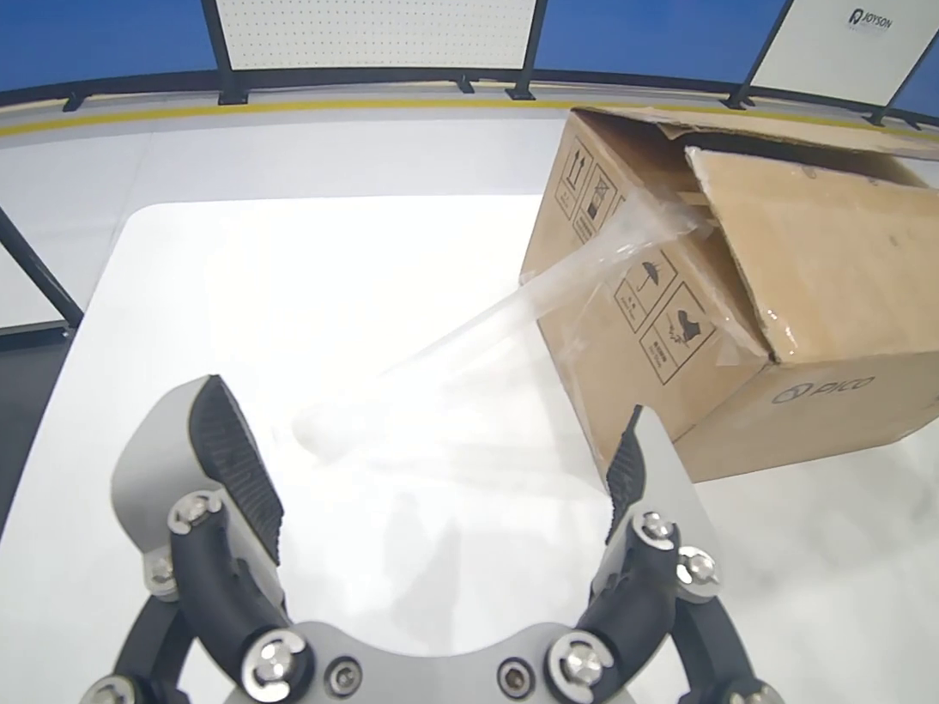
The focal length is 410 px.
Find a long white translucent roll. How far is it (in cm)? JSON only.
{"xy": [330, 427], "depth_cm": 31.5}
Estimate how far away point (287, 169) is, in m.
1.65
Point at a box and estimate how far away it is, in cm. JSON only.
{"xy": [811, 327], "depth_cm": 17.1}
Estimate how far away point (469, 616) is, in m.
0.25
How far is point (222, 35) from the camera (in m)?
1.75
